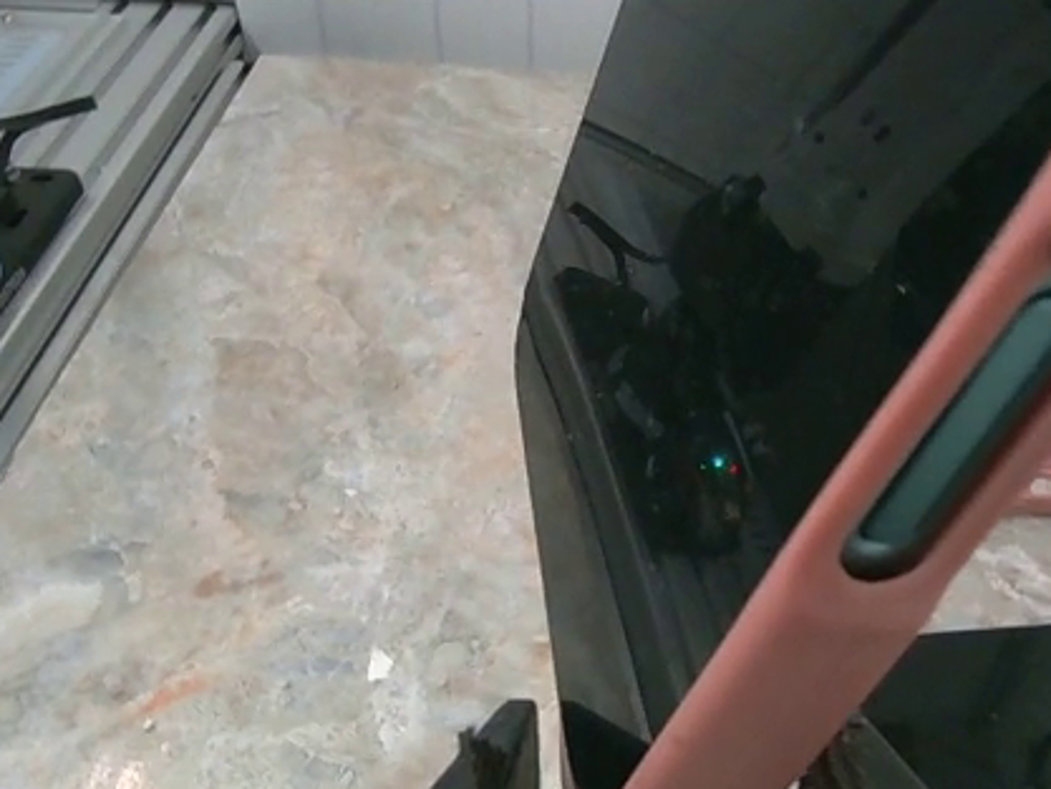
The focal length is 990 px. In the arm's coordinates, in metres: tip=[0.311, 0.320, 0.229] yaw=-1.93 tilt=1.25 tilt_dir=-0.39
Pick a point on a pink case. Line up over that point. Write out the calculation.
Pink case: pixel (1024, 288)
Where the gripper would land: (676, 750)
Error right in the image: about 0.010 m
Error up in the image: about -0.008 m, after correcting for the viewing angle (in raw pixels, the point is above the landing spot)
Image right, in the arm's axes = (cos(yaw), sin(yaw)) = (cos(-1.93), sin(-1.93)) = (-0.352, -0.936)
Image up, in the arm's axes = (-sin(yaw), cos(yaw)) = (0.936, -0.352)
Move = error right * image right + error up * image up = 0.010 * (-0.352, -0.936) + (-0.008) * (0.936, -0.352) = (-0.011, -0.007) m
Goal = tip + move = (0.311, 0.320) + (-0.011, -0.007) = (0.300, 0.313) m
Distance to move = sqrt((-0.011)^2 + (-0.007)^2) = 0.013 m
Lined up to begin with (within 0.02 m)? 0.013 < 0.02, so yes
